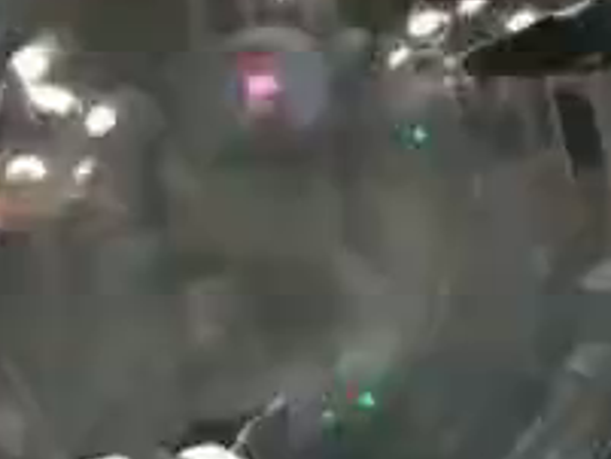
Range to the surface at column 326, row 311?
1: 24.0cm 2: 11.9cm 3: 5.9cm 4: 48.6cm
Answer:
4
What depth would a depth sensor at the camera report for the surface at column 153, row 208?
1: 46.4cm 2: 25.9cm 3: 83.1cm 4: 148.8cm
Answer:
1
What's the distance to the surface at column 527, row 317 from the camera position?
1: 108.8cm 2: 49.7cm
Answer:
2
